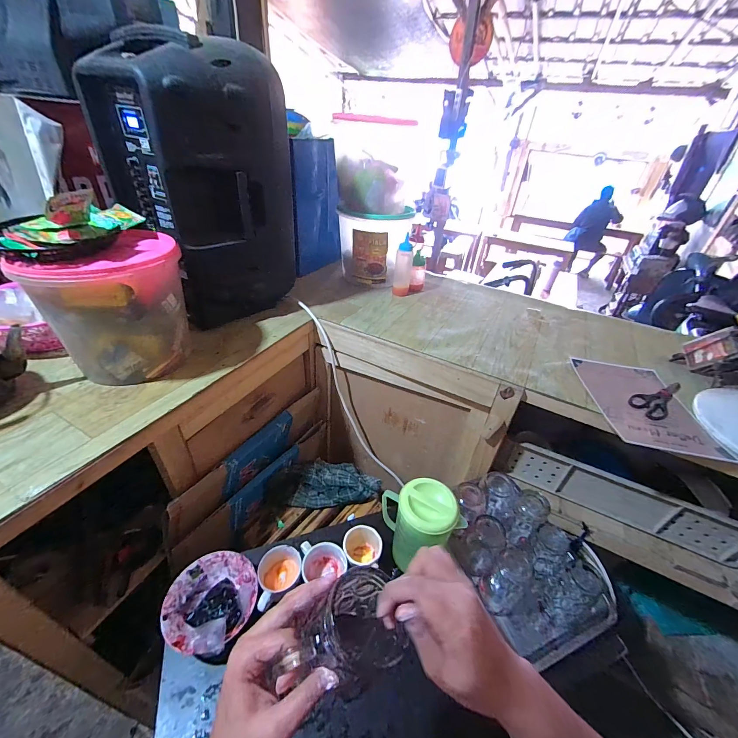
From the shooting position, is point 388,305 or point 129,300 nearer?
point 129,300

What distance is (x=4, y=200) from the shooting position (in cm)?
104.4

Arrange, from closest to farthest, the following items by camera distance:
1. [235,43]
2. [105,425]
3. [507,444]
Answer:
1. [105,425]
2. [235,43]
3. [507,444]

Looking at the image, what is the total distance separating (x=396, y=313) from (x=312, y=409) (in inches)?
15.84

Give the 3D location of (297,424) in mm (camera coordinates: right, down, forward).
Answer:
(-217, 167, 1001)

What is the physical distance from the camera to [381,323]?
3.110ft

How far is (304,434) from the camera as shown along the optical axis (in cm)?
102.5

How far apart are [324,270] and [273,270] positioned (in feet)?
1.23

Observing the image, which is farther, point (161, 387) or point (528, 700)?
point (161, 387)

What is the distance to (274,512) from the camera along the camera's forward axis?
36.51 inches

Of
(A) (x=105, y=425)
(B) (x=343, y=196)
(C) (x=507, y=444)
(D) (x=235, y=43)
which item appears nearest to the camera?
(A) (x=105, y=425)

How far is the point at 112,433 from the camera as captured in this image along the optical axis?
1.863 ft

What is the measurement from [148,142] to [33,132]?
0.48m

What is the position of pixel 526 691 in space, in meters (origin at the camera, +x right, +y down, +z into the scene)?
(0.121, 0.248, 0.254)

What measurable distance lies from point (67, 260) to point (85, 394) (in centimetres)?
25.1

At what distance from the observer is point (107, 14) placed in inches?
34.36

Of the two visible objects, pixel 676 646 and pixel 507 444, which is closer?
pixel 507 444

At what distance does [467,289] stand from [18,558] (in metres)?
1.36

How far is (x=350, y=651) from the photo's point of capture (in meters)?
0.58

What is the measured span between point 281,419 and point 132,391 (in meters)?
0.36

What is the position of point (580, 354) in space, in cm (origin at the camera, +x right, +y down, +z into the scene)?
(57.1, -3.9, 89.3)

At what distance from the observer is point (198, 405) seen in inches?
26.51

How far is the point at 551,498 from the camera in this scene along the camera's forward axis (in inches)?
36.21
